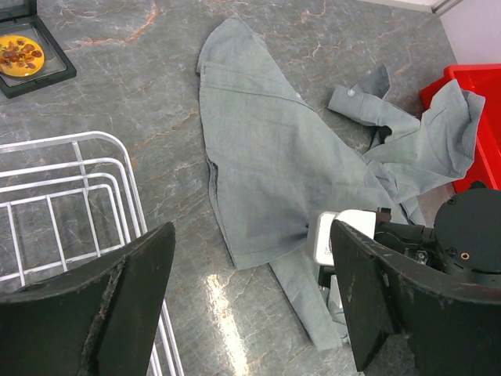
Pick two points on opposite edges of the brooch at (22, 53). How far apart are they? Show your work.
Physical size ≈ 4.3 cm
Edges: (22, 35), (22, 77)
Apparent size = 77 - 35 = 42 px
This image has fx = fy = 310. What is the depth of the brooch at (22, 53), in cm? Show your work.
Distance = focal length × physical size / apparent size = 310 × 4.3 / 42 = 31.7 cm
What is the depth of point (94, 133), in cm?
22.0
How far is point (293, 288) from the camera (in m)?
0.397
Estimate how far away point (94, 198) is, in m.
0.312
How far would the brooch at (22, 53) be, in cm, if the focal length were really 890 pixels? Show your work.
Distance = focal length × physical size / apparent size = 890 × 4.3 / 42 = 91.1 cm
